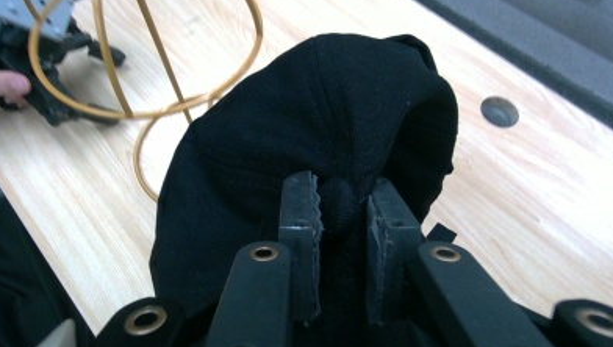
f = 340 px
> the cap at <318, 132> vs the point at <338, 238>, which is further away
cap at <318, 132>
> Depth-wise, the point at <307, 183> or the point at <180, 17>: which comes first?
point at <307, 183>
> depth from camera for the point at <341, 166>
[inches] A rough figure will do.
4
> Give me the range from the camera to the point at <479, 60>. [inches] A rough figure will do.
19
